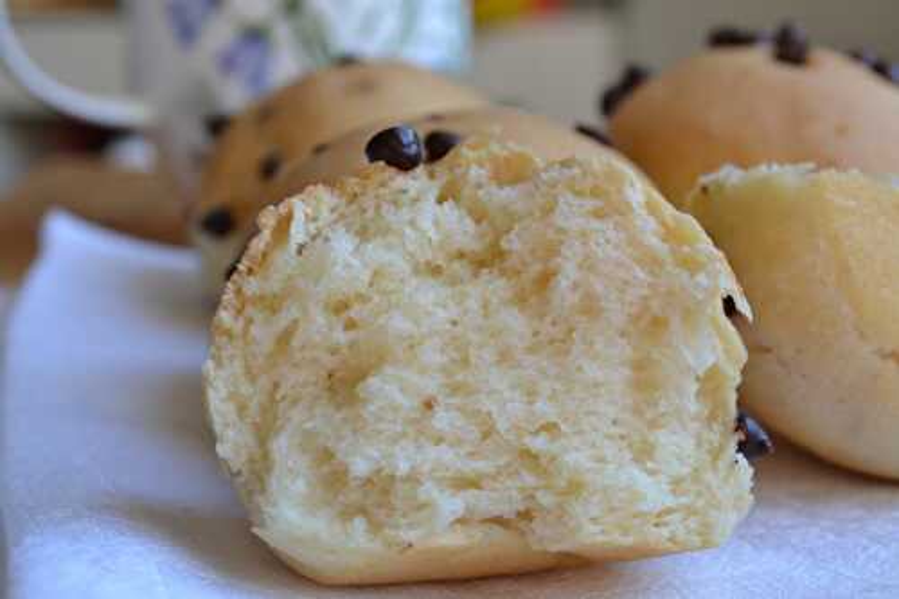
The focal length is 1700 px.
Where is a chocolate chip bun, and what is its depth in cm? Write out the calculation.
Position in the image: (480, 371)
Edges: (205, 376), (739, 366)
Size in the image = √((739 − 205)² + (376 − 366)²) = 534 px
Physical size ≈ 7.7 cm
Depth = focal length × physical size / size in the image = 1700 × 7.7 / 534 = 24.5 cm
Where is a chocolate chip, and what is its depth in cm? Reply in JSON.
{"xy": [396, 148], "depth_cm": 24.7}
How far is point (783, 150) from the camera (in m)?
0.31
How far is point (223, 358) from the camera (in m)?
0.24
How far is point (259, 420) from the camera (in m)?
0.25
